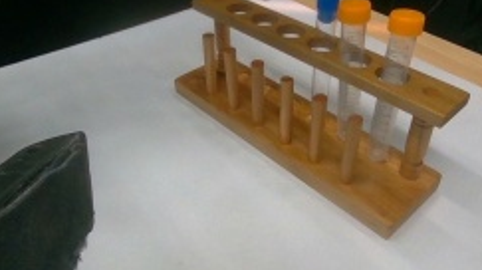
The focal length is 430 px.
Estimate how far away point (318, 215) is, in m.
0.30
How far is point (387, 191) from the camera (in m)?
0.30
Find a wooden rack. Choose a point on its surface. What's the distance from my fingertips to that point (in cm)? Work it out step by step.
Where the fingertips would meet: pixel (283, 159), depth ≈ 11.2 cm
Wooden rack: pixel (286, 124), depth ≈ 32.6 cm
Ahead = object depth − fingertip depth = 32.6 − 11.2 = 21.4 cm
Right of the fingertips ≈ 2.0 cm
Down from the fingertips ≈ -1.1 cm
Total distance = √(ahead² + right² + down²) = √(21.4² + 2.0² + (-1.1)²) = 21.5 cm
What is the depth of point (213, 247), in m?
0.28
